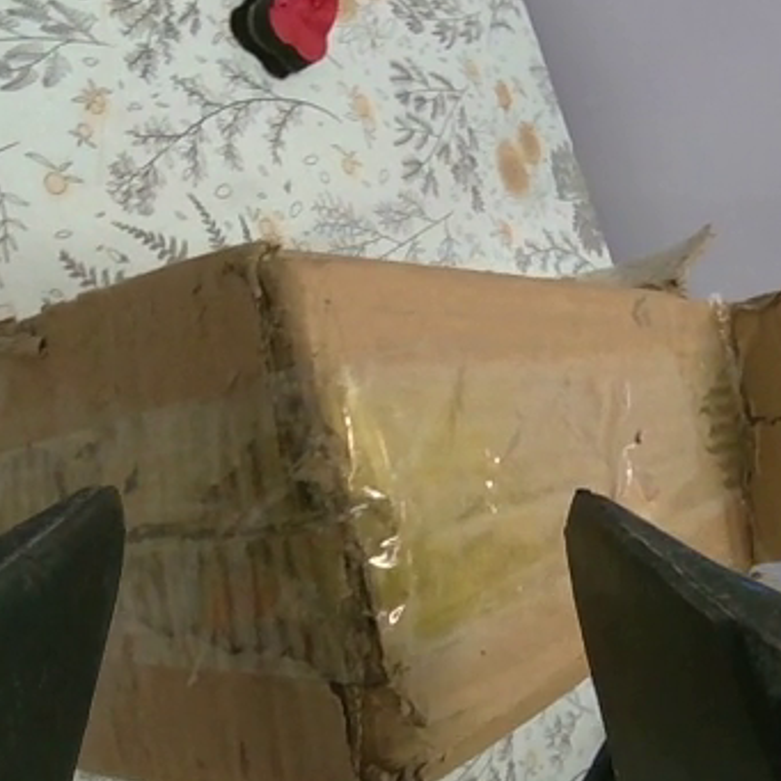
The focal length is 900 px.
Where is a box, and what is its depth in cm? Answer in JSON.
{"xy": [349, 450], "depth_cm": 14.8}
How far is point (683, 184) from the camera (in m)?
0.695
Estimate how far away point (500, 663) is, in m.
0.173
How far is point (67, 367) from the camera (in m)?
0.180
